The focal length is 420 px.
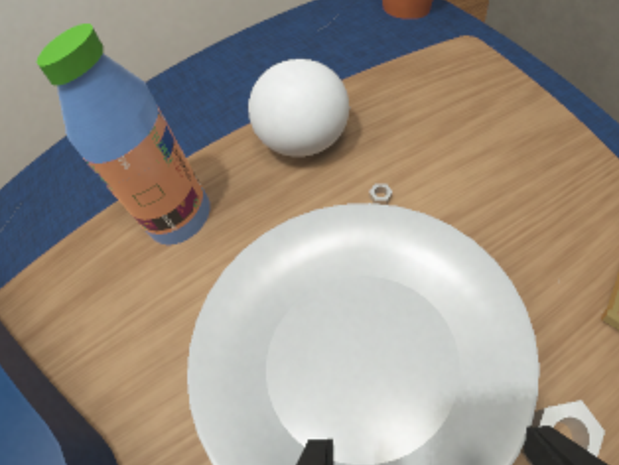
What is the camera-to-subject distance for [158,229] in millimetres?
260

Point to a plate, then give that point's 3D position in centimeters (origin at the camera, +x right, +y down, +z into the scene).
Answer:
(365, 369), at (3.0, 7.2, 21.5)

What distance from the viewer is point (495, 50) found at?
34.8cm

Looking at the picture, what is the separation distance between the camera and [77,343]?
0.823 ft

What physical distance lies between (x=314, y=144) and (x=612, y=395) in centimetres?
23.8

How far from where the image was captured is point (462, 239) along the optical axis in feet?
0.755

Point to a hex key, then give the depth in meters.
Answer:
(618, 298), 0.209 meters

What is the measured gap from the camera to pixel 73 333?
0.255m

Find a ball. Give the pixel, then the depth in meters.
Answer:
[298, 107], 0.247 meters

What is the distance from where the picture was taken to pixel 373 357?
0.714 feet

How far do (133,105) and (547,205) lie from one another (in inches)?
10.11

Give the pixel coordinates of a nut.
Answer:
(574, 424)

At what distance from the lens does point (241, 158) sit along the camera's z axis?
0.308 meters

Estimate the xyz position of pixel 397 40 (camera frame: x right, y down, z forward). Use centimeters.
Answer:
(7.7, -18.2, 36.5)

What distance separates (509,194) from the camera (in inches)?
10.41

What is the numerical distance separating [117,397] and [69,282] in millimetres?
98

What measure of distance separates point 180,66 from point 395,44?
8.00 inches

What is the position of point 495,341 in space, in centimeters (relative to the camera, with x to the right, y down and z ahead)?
(9.9, 5.6, 20.4)

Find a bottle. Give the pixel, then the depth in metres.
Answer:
(125, 136), 0.194 metres
